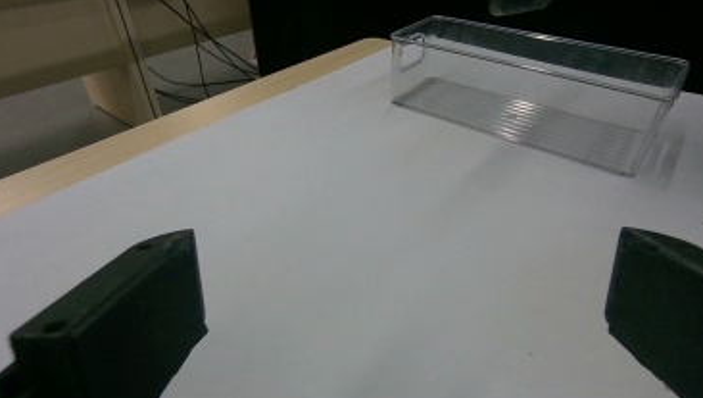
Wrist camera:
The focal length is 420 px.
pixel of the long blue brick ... long blue brick not visible
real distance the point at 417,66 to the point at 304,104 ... 0.131 meters
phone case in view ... false
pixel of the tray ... 540,87
